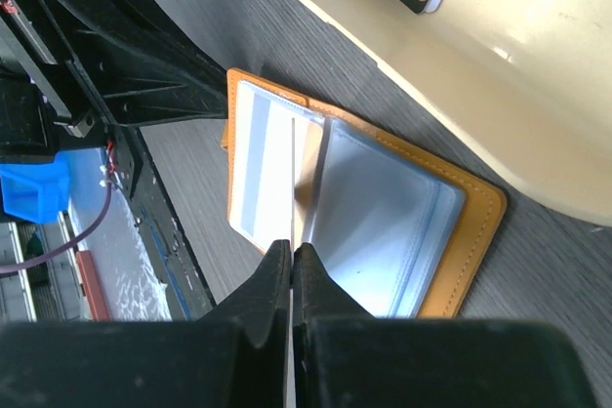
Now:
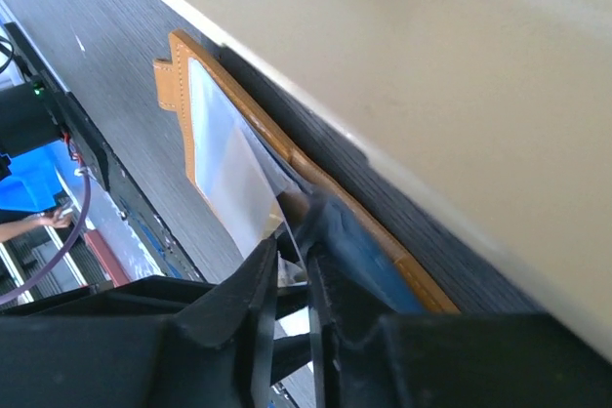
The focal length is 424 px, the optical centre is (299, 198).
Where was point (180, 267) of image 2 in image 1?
[179, 271]
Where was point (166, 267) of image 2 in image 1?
[164, 274]
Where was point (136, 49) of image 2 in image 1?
hidden
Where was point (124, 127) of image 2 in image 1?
[176, 135]
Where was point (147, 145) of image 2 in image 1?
[194, 149]
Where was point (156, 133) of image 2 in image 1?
[208, 136]
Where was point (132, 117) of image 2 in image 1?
[188, 125]
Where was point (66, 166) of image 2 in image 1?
[84, 184]
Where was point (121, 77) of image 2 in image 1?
hidden
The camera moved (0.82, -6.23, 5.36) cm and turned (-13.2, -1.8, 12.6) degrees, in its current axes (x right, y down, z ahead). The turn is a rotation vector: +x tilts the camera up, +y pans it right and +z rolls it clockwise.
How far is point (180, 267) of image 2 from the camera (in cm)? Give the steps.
Match in image 1: (179, 271)
Lens distortion: small
With the camera's turn undone = (179, 271) rotated by (13.2, 1.8, -12.6) degrees = (203, 195)
Parallax in y = 195 − 267 = -72 px
Pixels from centre = 195 − 198 = -3 px
Depth = (focal length × move down − pixels from centre × move ahead) / parallax = (424 × (-6.23) − (-3) × 5.36) / (-72) = (-2641.52 − (-16.08)) / (-72) = -2625.44 / (-72) = 36.5 cm
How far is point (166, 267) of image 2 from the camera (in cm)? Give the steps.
Match in image 1: (164, 274)
Lens distortion: small
With the camera's turn undone = (164, 274) rotated by (13.2, 1.8, -12.6) degrees = (190, 201)
Parallax in y = 201 − 267 = -66 px
Pixels from centre = 201 − 198 = 3 px
Depth = (focal length × move down − pixels from centre × move ahead) / parallax = (424 × (-6.23) − 3 × 5.36) / (-66) = (-2641.52 − 16.08) / (-66) = -2657.6 / (-66) = 40.3 cm
